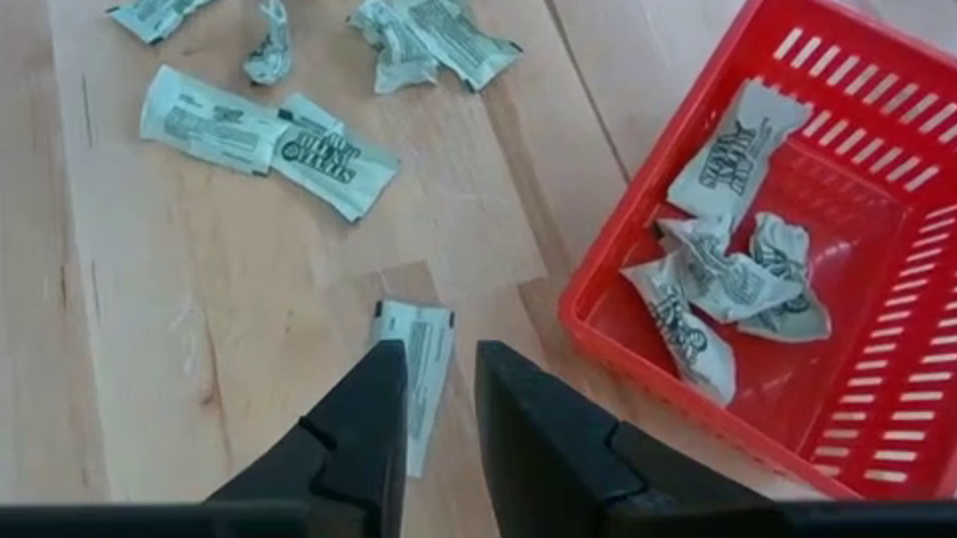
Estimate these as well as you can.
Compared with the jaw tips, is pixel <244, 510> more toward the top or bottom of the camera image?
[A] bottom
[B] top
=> [A] bottom
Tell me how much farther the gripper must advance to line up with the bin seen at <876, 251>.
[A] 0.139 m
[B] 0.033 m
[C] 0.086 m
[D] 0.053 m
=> [A] 0.139 m
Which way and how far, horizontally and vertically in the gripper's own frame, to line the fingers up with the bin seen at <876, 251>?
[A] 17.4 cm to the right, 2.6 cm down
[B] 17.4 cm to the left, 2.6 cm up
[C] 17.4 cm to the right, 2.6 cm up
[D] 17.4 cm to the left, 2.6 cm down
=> [A] 17.4 cm to the right, 2.6 cm down
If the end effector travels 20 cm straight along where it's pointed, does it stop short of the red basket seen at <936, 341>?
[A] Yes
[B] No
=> [B] No
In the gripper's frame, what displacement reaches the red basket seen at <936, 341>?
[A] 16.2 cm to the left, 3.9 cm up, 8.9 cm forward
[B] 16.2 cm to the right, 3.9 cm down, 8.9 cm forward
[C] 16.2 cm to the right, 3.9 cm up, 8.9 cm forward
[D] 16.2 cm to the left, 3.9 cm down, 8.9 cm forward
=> [B] 16.2 cm to the right, 3.9 cm down, 8.9 cm forward
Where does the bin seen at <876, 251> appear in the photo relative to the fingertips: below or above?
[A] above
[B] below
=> [A] above
